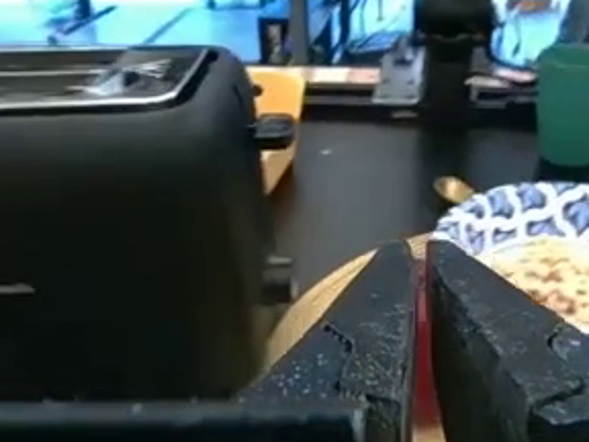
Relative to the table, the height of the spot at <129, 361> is 63 millimeters.
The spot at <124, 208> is 147 millimeters above the table.
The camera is 294 millimeters above the table.
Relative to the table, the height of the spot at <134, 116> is 183 millimeters.
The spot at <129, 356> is 66 millimeters above the table.
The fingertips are 228 millimeters off the table.
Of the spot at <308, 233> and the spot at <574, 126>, the spot at <574, 126> is higher.
